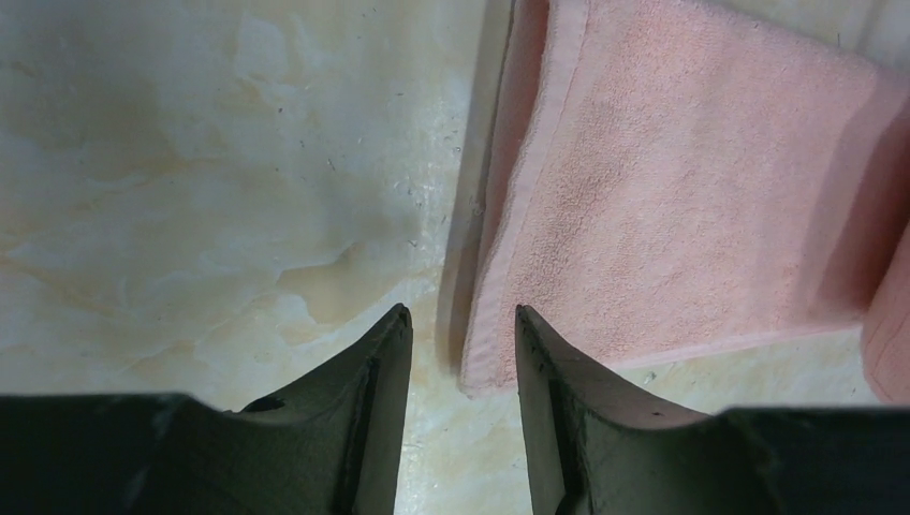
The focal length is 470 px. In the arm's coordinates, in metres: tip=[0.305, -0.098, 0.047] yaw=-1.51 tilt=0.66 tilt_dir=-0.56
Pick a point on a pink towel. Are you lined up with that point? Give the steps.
Pink towel: pixel (696, 220)
Spot straight below the gripper: (424, 278)
Offset right in the picture: about 0.149 m
Offset up in the picture: about 0.007 m
Picture right, in the arm's axes = (cos(yaw), sin(yaw)) = (cos(-1.51), sin(-1.51)) = (0.061, -0.998)
Picture up, in the arm's axes = (-sin(yaw), cos(yaw)) = (0.998, 0.061)
Move = offset right * picture right + offset up * picture up = 0.149 * (0.061, -0.998) + 0.007 * (0.998, 0.061) = (0.016, -0.148) m
Goal = tip + move = (0.305, -0.098) + (0.016, -0.148) = (0.321, -0.246) m
Distance to move = sqrt(0.016^2 + (-0.148)^2) = 0.149 m
Lined up (within 0.02 m)? 0.149 >= 0.02, so no
